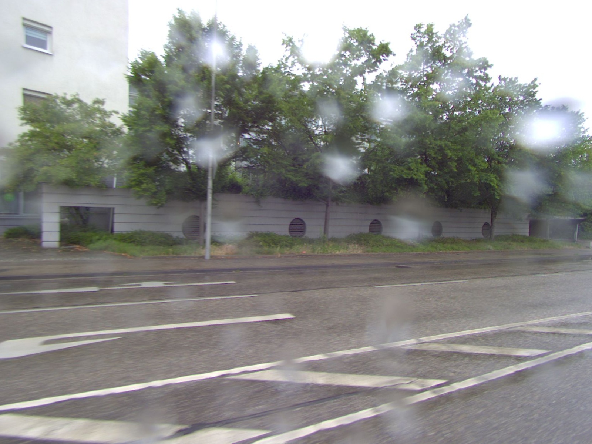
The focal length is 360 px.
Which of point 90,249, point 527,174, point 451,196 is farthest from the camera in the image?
point 451,196

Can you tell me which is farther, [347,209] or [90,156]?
[347,209]

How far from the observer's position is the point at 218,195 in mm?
15464

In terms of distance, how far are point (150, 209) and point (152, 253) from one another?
3272 millimetres

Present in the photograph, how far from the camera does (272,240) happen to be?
1454 cm

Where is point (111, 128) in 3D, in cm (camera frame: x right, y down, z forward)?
(-679, -329, 1318)

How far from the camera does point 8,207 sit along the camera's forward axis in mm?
14416

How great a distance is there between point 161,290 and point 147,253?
11.3 feet

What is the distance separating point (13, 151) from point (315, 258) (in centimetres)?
1064

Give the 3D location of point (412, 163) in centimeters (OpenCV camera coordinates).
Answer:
(501, -243, 1593)

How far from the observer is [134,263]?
32.2 ft

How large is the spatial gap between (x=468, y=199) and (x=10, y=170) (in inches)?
854

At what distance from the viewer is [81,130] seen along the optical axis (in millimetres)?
12345

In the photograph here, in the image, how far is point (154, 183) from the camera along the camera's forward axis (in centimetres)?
1190

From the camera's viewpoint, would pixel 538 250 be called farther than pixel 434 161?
Yes

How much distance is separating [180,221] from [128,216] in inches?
76.5

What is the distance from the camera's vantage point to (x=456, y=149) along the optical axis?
55.8ft

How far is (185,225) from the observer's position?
14.8m

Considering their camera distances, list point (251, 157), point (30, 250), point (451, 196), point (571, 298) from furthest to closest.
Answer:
point (451, 196), point (251, 157), point (30, 250), point (571, 298)

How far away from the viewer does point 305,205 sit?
17.7m

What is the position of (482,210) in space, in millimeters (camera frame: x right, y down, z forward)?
(12622, -747, 25138)

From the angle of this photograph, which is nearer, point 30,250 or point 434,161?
point 30,250

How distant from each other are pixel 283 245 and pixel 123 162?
6.38 m
